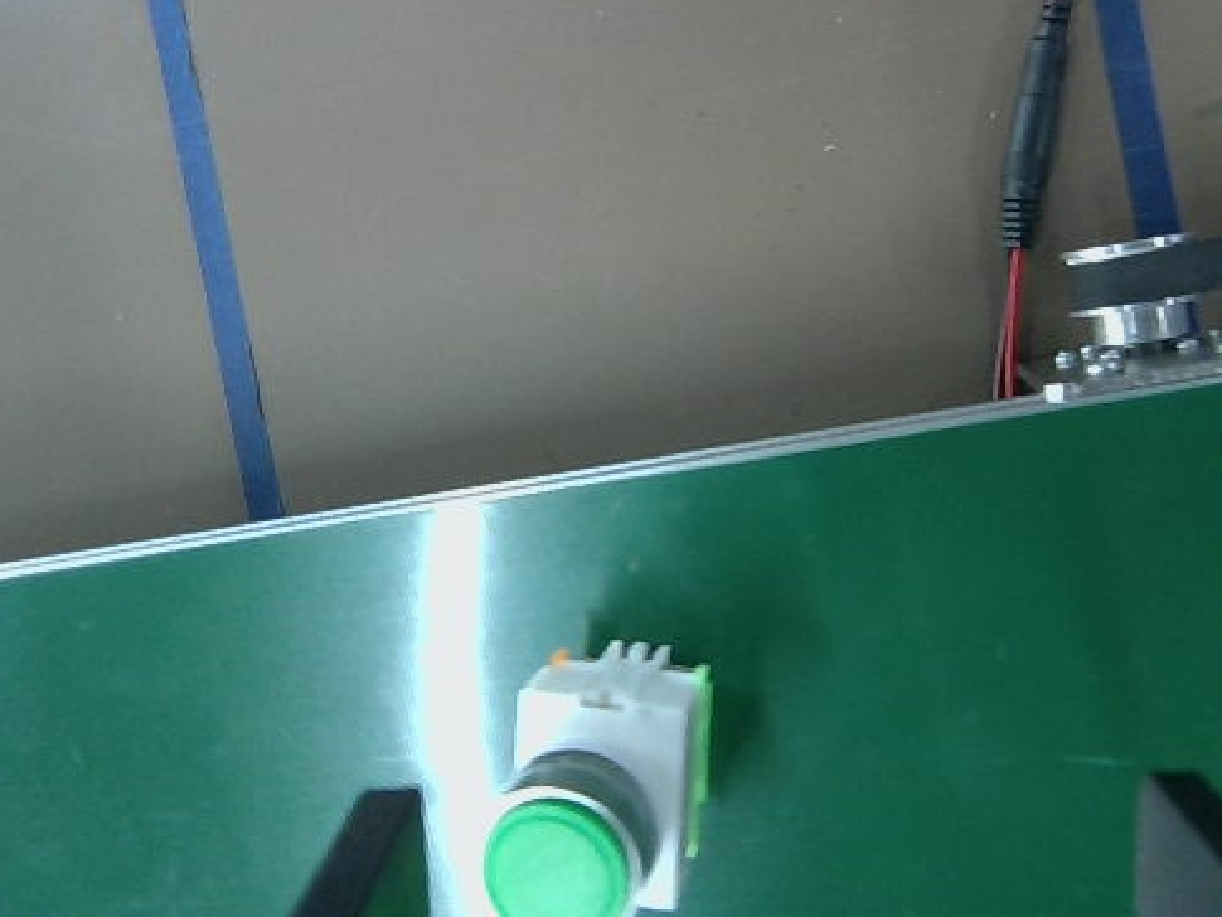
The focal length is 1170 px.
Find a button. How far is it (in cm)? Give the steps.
Position in the image: (600, 825)
Endpoints: (485, 874), (633, 874)
Span in the image = 633 - 485 = 148 px
Actual span ≈ 2.7 cm
Distance = focal length * actual span / span in the image = 1170 * 2.7 / 148 = 21.3 cm
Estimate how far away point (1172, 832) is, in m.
0.133
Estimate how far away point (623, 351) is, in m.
0.305
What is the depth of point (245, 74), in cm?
31.7
